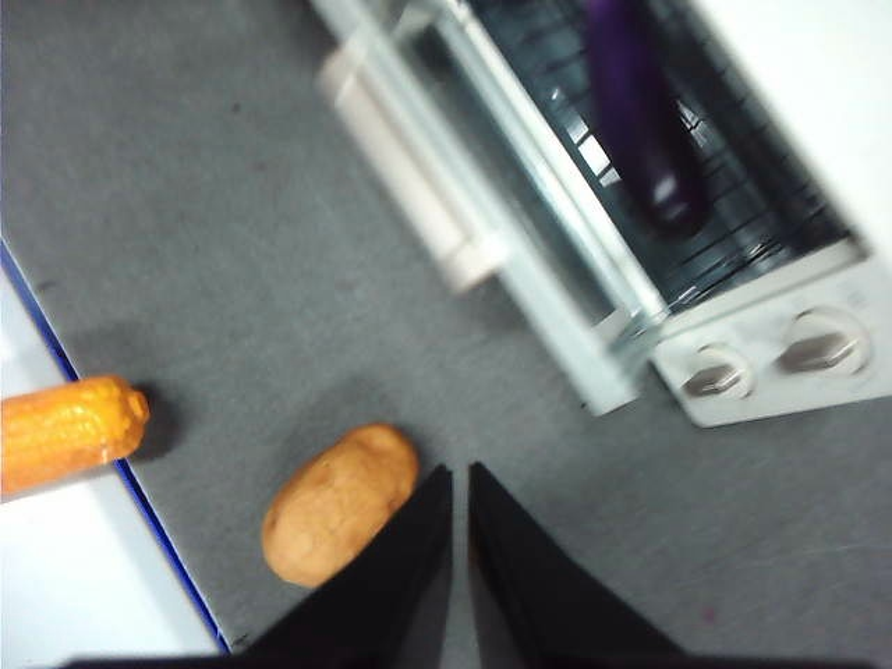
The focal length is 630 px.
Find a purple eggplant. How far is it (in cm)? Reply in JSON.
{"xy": [634, 113], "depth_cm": 36.6}
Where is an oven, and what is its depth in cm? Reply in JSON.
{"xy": [781, 350], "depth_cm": 32.8}
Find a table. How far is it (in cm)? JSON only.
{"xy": [211, 209], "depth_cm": 38.6}
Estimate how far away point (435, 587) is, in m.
0.094
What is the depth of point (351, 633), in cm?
6.9
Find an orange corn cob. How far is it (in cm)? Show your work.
Pixel: (70, 431)
Endpoints: (58, 384), (80, 475)
Apparent size = sqrt((80 - 58)^2 + (475 - 384)^2) = 94 px
Real size ≈ 4.3 cm
Distance = focal length * real size / apparent size = 630 * 4.3 / 94 = 28.8 cm
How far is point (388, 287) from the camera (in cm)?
40.7
